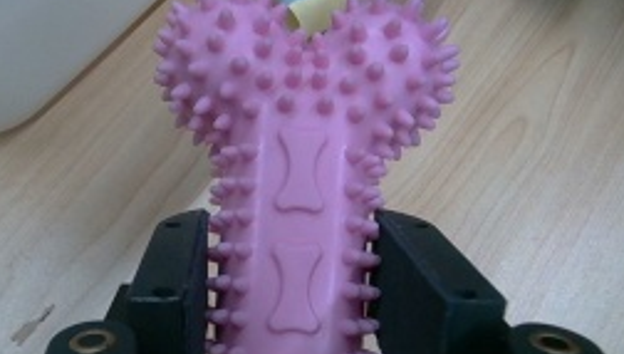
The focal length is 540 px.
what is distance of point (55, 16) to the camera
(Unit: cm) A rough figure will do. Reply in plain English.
In camera coordinates, point (55, 16) has a depth of 18 centimetres.
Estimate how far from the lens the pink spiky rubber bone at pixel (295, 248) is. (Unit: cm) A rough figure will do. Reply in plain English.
The distance from the camera to the pink spiky rubber bone at pixel (295, 248) is 9 centimetres.
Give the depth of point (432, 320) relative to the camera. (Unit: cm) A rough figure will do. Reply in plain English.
In this image, the depth of point (432, 320) is roughly 8 centimetres.
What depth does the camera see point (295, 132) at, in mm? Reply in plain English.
Point (295, 132) is at a depth of 95 millimetres.
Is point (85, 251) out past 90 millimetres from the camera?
yes
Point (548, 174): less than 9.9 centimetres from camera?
no
